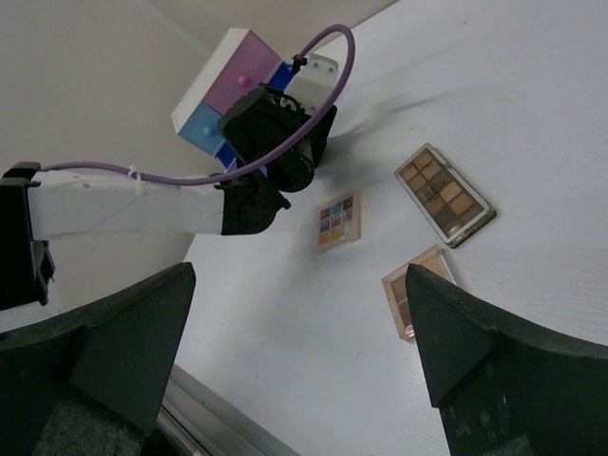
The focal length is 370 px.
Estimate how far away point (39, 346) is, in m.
0.070
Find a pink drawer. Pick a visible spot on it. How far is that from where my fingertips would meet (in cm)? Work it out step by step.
Where the fingertips would meet: at (297, 273), depth: about 14.9 cm
Pink drawer: at (254, 62), depth: about 67.7 cm
Forward = object depth - fingertip depth = 67.7 - 14.9 = 52.8 cm
Right of the fingertips: about -10.1 cm
Down from the fingertips: about -31.7 cm
Distance = sqrt(forward^2 + right^2 + down^2) = sqrt(52.8^2 + (-10.1)^2 + (-31.7)^2) = 62.4 cm
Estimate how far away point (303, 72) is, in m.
0.458
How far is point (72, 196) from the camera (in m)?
0.345
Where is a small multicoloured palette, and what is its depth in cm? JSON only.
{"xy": [338, 218], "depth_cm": 48.4}
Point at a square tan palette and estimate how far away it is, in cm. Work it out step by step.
Pixel: (457, 211)
Opposite edges: (424, 214), (462, 178)
Span in pixels = sqrt((462 - 424)^2 + (214 - 178)^2) = 52 px
Real span: about 5.0 cm
Distance = focal length * real span / span in pixels = 370 * 5.0 / 52 = 35.6 cm
